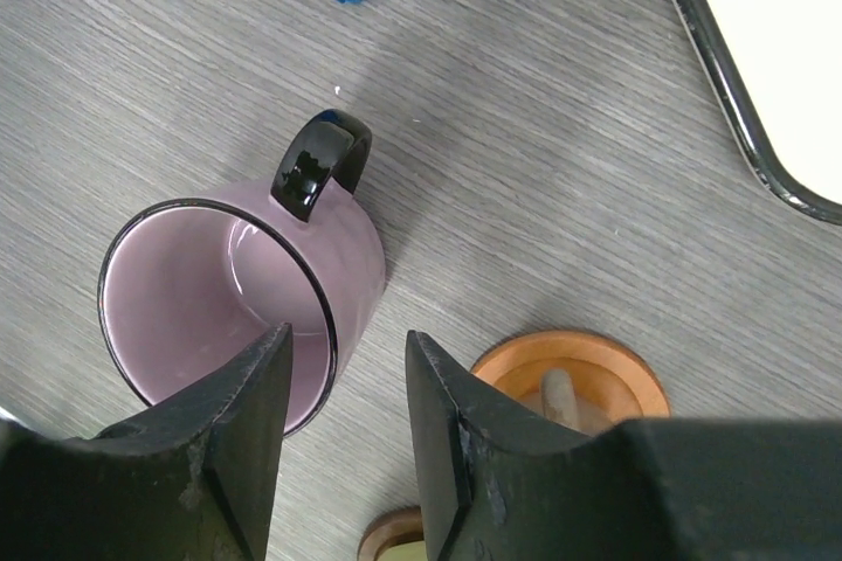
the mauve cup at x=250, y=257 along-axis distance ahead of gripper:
8.6 cm
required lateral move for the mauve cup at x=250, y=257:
Left
